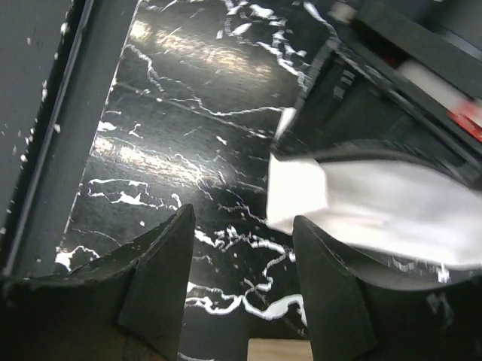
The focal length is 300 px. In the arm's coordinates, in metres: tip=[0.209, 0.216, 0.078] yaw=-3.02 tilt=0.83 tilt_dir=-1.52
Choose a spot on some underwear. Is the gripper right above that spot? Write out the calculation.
Underwear: pixel (354, 207)
Spot straight below the gripper: (235, 205)
Offset right in the picture ≈ 0.088 m
Offset up in the picture ≈ -0.002 m
Picture right, in the arm's axes = (cos(yaw), sin(yaw)) = (cos(-3.02), sin(-3.02)) = (-0.993, -0.121)
Picture up, in the arm's axes = (-sin(yaw), cos(yaw)) = (0.121, -0.993)
Move = offset right × picture right + offset up × picture up = 0.088 × (-0.993, -0.121) + (-0.002) × (0.121, -0.993) = (-0.088, -0.009) m
New position = tip + move = (0.209, 0.216) + (-0.088, -0.009) = (0.121, 0.207) m
Distance to move = √((-0.088)² + (-0.009)²) = 0.088 m
Lined up (within 0.02 m)? 0.088 ≥ 0.02, so no
